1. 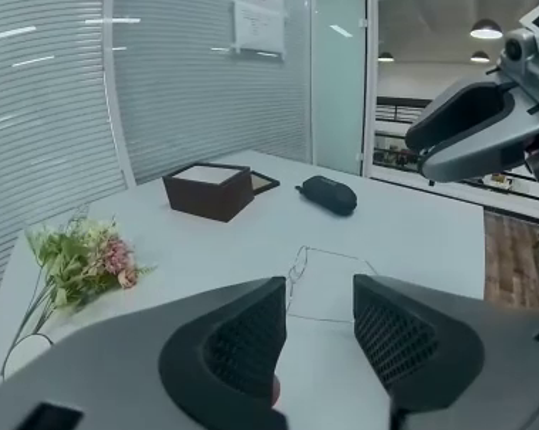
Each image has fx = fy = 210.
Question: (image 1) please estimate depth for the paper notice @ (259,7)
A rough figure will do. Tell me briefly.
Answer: I'd say 30 in.

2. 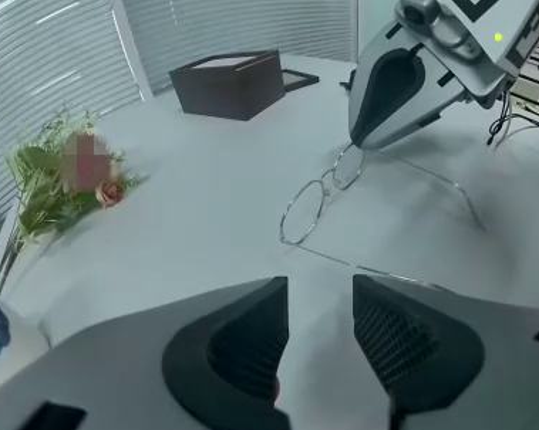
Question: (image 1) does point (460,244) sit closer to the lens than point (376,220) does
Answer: yes

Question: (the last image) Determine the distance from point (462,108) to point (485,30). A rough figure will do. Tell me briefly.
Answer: approx 13 in

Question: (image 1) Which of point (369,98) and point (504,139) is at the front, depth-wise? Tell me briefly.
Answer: Should be point (504,139).

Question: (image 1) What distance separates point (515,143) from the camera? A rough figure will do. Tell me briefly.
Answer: Somewhere near 3 in.

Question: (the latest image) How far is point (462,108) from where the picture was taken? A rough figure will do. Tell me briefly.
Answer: Looks like 10 in.

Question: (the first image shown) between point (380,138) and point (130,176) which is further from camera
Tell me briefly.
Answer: That's point (380,138).

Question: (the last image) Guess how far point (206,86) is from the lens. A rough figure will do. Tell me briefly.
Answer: Around 14 in.

